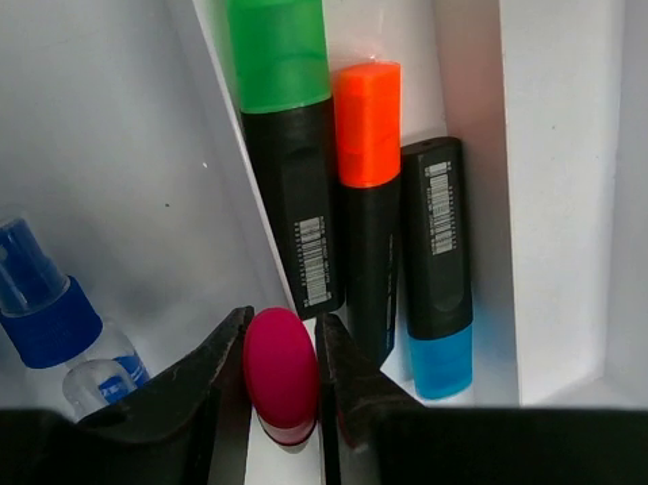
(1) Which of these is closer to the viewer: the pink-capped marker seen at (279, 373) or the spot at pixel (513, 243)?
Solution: the pink-capped marker seen at (279, 373)
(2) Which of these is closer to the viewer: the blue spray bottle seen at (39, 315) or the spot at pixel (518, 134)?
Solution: the blue spray bottle seen at (39, 315)
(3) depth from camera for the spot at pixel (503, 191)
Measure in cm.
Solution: 17.2 centimeters
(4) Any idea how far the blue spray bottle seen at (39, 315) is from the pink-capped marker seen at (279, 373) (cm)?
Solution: 6.8 centimeters
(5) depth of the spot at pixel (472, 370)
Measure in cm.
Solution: 23.6 centimeters
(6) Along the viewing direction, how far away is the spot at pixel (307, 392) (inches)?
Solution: 4.5 inches
